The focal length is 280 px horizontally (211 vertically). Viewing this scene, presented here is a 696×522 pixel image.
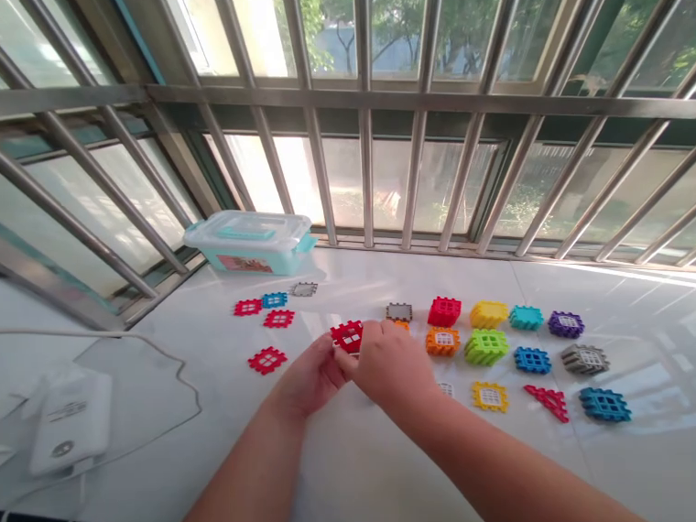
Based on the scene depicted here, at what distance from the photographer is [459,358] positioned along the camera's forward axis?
463 mm

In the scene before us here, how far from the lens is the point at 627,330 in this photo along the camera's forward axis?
87.8 centimetres

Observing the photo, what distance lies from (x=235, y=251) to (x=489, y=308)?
1.800 ft

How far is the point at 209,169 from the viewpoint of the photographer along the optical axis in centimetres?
76.6

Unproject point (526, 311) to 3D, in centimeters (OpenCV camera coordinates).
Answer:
(34.6, 12.9, 49.9)

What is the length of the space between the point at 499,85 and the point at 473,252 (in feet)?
1.44

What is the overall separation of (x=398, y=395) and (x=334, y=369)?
0.542ft

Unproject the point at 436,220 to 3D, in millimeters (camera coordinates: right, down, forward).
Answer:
(1184, -703, 3703)

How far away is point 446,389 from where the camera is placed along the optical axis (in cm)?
41.1

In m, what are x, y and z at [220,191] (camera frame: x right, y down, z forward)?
(-0.326, -0.238, 0.818)

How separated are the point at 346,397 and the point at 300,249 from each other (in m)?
0.41

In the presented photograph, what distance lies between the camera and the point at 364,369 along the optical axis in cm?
31.7

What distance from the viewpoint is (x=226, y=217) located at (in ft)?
2.44

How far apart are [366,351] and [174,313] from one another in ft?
1.66

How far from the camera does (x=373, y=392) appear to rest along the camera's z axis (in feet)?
0.98

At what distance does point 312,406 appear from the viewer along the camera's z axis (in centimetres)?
38.6

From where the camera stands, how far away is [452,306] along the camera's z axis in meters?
0.50
